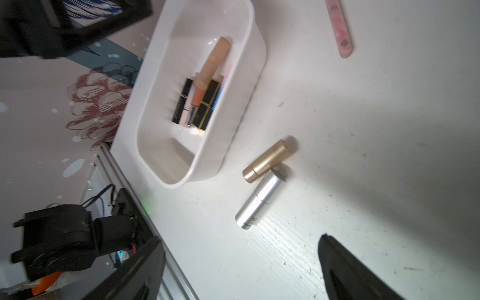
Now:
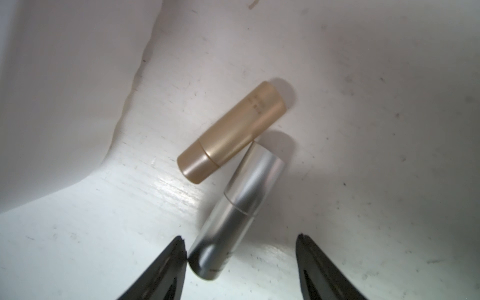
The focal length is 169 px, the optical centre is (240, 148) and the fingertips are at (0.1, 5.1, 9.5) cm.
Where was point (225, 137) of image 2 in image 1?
[260, 163]
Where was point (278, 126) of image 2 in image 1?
[286, 161]
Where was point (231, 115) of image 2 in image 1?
[264, 154]
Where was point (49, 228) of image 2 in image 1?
[195, 198]
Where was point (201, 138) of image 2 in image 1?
[252, 163]
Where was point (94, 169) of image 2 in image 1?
[214, 174]
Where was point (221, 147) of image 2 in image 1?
[259, 168]
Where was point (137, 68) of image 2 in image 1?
[233, 134]
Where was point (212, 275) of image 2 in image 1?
[245, 227]
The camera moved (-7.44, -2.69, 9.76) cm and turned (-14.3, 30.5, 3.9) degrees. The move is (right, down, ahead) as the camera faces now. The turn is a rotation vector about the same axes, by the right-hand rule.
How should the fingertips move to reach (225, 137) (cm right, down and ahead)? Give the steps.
Match in image 1: (260, 163)
Lens distortion: small
Without the rotation = (260, 163) rotated by (14.3, -30.5, -3.9) degrees = (164, 121)
Disparity in x = 164 - 225 = -61 px
Pixels from centre = 164 - 240 = -76 px
Depth = (focal length · move right - pixels from centre · move ahead) / disparity = (169 · (-7.44) - (-76) · 9.76) / (-61) = (-1257.36 - (-741.76)) / (-61) = -515.6 / (-61) = 8.5 cm
Right of the camera = (x - centre x) · depth / focal length = (225 - 240) · 8.5 / 169 = -0.8 cm
Down from the camera = (y - centre y) · depth / focal length = (137 - 148) · 8.5 / 169 = -0.6 cm
Offset = (right, down, depth) - fingertips = (-0.8, -0.6, 8.5) - (0.1, 5.1, 9.5) = (-0.9, -5.7, -1.0) cm
Between the fingers? no
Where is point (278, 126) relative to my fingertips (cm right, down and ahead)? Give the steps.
Match in image 1: (286, 161)
Lens distortion: small
Without the rotation = (286, 161) rotated by (14.3, -30.5, -3.9) degrees = (193, 117)
Disparity in x = 193 - 278 = -85 px
Pixels from centre = 193 - 240 = -47 px
Depth = (focal length · move right - pixels from centre · move ahead) / disparity = (169 · (-7.44) - (-47) · 9.76) / (-85) = (-1257.36 - (-458.72)) / (-85) = -798.64 / (-85) = 9.4 cm
Right of the camera = (x - centre x) · depth / focal length = (278 - 240) · 9.4 / 169 = 2.1 cm
Down from the camera = (y - centre y) · depth / focal length = (126 - 148) · 9.4 / 169 = -1.2 cm
Offset = (right, down, depth) - fingertips = (2.1, -1.2, 9.4) - (0.1, 5.1, 9.5) = (2.0, -6.3, -0.1) cm
Between the fingers? no
